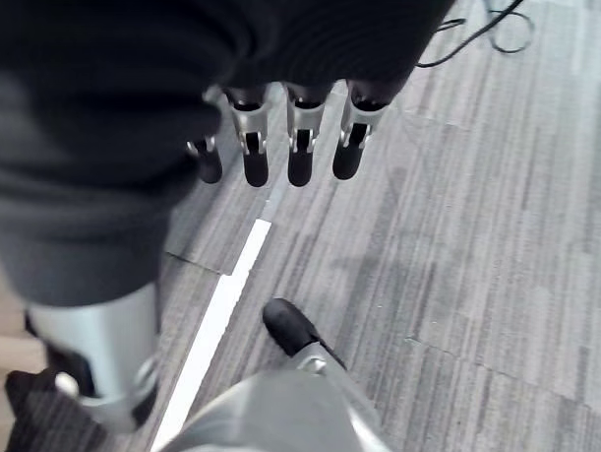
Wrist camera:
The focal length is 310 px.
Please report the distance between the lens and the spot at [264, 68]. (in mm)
approximately 74 mm

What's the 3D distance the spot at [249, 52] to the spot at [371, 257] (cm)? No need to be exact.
approximately 55 cm

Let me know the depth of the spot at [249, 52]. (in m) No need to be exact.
approximately 0.07 m

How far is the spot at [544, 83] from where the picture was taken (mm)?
approximately 703 mm

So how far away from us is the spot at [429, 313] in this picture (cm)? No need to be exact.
approximately 54 cm

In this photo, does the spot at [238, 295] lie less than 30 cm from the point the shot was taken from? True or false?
false

